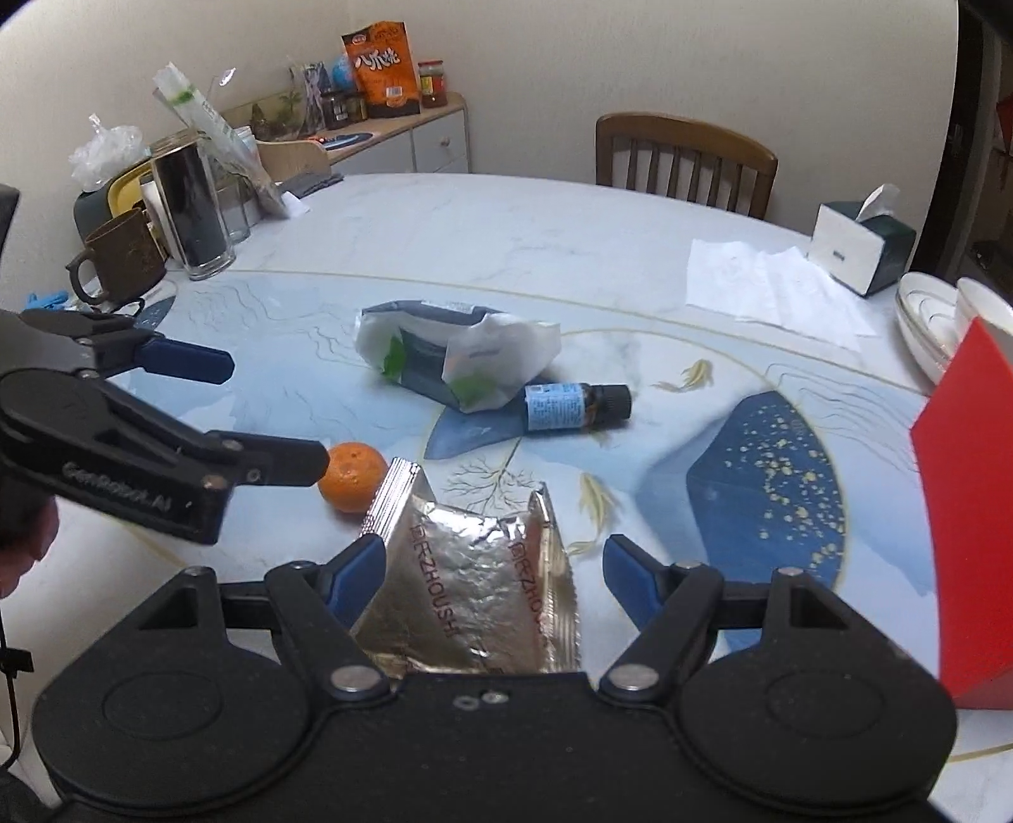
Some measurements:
Prompt: Is the small bottle at (554, 404) nearer the camera than the silver foil packet, or is it the reverse?
Response: silver foil packet

